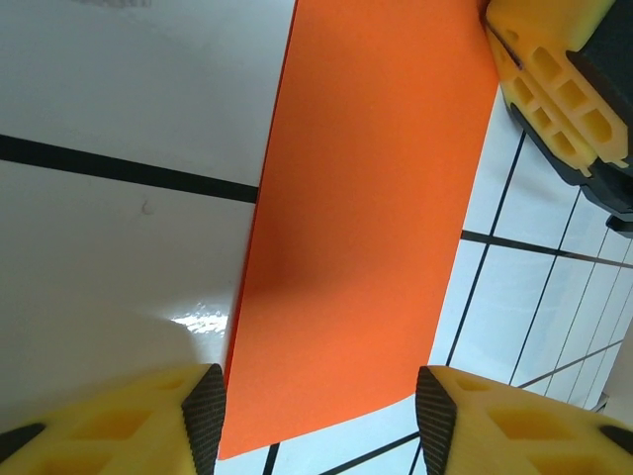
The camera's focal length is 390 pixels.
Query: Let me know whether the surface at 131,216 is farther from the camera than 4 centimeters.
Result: Yes
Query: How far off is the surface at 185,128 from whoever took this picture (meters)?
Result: Somewhere near 0.079 meters.
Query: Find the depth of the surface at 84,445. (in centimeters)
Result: I'd estimate 6.0 centimeters.
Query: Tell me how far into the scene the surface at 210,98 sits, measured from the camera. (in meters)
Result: 0.080 meters, roughly.
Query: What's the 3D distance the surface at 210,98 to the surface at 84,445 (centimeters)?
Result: Approximately 6.6 centimeters.
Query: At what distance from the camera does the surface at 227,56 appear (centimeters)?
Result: I'd say 8.0 centimeters.
